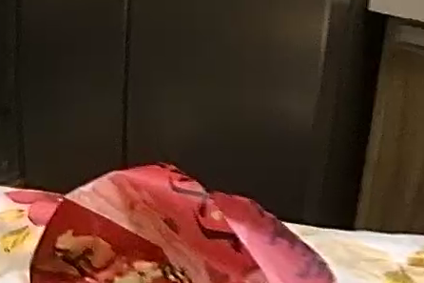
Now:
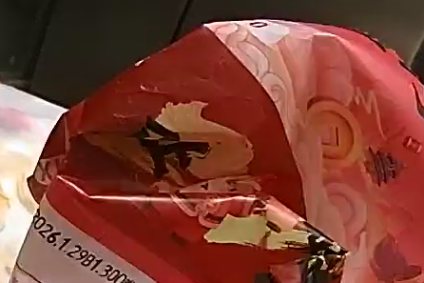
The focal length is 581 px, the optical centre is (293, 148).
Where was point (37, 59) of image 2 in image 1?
[24, 154]
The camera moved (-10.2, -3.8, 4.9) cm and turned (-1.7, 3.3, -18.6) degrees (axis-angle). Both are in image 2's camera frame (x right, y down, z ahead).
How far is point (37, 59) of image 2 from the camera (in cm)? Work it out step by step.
In image 1: (24, 154)
Lens distortion: too large to triangulate
Estimated depth ≈ 108.1 cm
